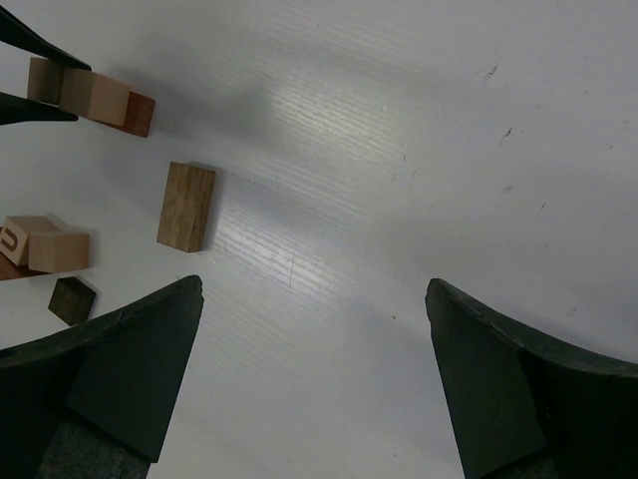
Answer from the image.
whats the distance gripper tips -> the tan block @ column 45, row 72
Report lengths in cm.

25.5 centimetres

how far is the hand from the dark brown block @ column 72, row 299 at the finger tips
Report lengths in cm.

26.1 centimetres

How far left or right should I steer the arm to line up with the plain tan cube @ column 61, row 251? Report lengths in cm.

20.2 centimetres left

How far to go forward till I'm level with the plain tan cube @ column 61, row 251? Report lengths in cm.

10.1 centimetres

